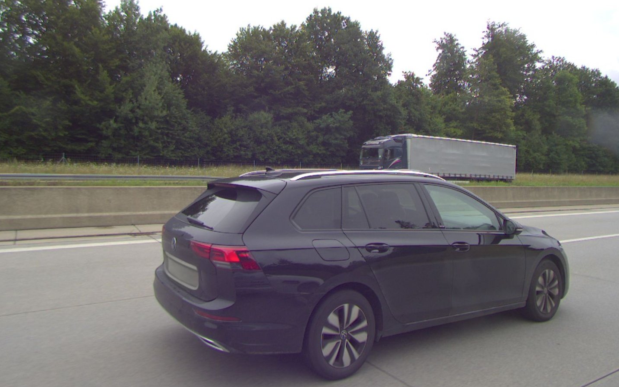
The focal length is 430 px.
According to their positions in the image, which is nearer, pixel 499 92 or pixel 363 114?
pixel 363 114

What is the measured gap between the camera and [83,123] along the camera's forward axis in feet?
138

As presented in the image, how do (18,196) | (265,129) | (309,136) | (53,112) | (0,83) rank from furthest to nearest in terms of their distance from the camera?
(309,136) > (265,129) > (53,112) > (0,83) > (18,196)

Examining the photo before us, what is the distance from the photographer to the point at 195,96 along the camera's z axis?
50005mm

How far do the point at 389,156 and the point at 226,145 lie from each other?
23702 mm

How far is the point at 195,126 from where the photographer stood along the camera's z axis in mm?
46911

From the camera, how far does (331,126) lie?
5500cm

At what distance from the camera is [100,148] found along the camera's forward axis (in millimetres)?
40420

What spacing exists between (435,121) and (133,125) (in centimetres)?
4959

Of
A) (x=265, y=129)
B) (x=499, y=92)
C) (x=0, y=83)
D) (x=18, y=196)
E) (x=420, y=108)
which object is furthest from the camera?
(x=499, y=92)

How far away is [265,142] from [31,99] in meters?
25.8

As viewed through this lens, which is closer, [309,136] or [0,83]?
[0,83]

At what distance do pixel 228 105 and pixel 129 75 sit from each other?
13.4m

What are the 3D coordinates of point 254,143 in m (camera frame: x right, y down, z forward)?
(-6.83, -5.91, 52.38)

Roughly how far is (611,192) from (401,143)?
40.6 feet

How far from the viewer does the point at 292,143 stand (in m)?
53.9

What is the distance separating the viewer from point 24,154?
39.6 meters

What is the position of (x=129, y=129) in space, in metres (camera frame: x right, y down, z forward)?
(-19.06, -6.48, 43.41)

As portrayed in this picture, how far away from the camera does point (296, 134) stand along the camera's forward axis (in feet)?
176

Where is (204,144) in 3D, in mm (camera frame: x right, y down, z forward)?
(-12282, -5468, 48799)

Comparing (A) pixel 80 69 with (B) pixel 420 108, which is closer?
(A) pixel 80 69

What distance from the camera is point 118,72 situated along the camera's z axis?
1935 inches

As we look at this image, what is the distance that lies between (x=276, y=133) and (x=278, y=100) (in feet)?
19.7
